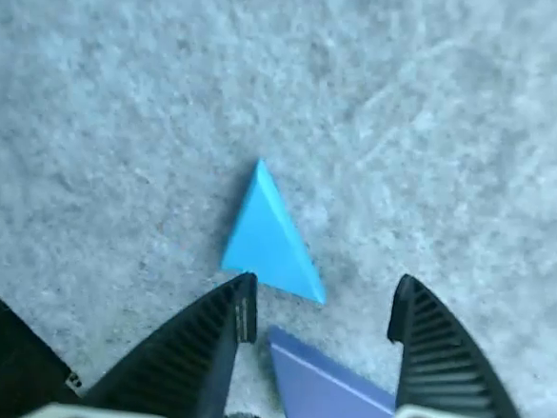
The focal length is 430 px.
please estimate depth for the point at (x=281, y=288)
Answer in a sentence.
The distance between the lens and the point at (x=281, y=288) is 12.9 cm.
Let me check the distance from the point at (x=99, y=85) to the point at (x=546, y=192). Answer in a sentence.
The direct distance between the point at (x=99, y=85) and the point at (x=546, y=192) works out to 12.3 cm.
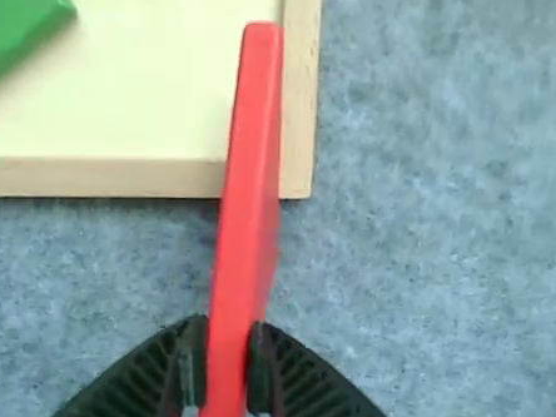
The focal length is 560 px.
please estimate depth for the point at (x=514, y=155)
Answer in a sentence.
The distance between the lens and the point at (x=514, y=155) is 15.9 cm.
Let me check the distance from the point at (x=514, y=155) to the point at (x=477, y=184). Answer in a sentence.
The direct distance between the point at (x=514, y=155) and the point at (x=477, y=184) works out to 1.2 cm.
